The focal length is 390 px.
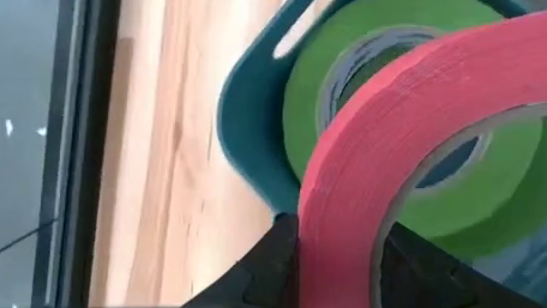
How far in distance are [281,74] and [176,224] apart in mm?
150

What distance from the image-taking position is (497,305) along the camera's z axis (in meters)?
0.056

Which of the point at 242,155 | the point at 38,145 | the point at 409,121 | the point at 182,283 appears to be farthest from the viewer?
the point at 38,145

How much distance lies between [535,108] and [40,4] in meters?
1.757

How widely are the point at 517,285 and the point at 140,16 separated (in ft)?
1.025

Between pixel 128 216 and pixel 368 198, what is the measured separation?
265 millimetres

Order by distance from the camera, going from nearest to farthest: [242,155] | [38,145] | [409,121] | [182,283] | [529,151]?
[409,121] < [529,151] < [242,155] < [182,283] < [38,145]

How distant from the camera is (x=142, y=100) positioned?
305mm

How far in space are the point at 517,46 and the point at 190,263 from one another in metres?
0.262

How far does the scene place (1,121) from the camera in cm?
160.9

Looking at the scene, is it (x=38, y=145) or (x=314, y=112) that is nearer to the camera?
(x=314, y=112)

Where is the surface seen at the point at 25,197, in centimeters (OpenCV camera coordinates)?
(-96.0, 17.0, 157.1)

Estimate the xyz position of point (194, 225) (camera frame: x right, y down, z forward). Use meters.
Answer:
(-0.057, 0.053, 0.288)

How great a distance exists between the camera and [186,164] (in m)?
0.290

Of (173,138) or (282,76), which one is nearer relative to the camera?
(282,76)

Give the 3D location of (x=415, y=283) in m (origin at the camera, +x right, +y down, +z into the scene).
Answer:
(0.027, 0.024, 0.071)

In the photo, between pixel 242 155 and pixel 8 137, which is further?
pixel 8 137

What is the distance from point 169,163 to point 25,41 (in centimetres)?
158.1

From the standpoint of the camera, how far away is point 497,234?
177 mm

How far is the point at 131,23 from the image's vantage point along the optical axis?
1.014 feet

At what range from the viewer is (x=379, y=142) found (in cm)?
8.2

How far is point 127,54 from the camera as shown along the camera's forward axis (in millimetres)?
310

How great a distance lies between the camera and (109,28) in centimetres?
30.9
